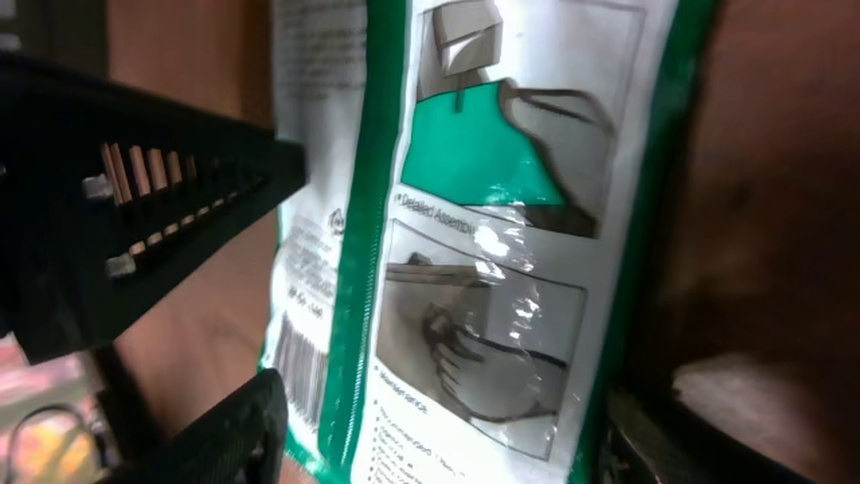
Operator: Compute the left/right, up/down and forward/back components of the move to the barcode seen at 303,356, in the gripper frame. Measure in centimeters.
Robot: 4.4 cm left / 3.1 cm down / 5.2 cm forward
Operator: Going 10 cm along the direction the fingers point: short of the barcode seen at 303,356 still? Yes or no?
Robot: no
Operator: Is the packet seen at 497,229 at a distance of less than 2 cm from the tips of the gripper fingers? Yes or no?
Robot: no
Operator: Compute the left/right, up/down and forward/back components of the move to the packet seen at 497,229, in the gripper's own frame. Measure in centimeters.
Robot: 1.6 cm right / 3.3 cm up / 1.8 cm forward
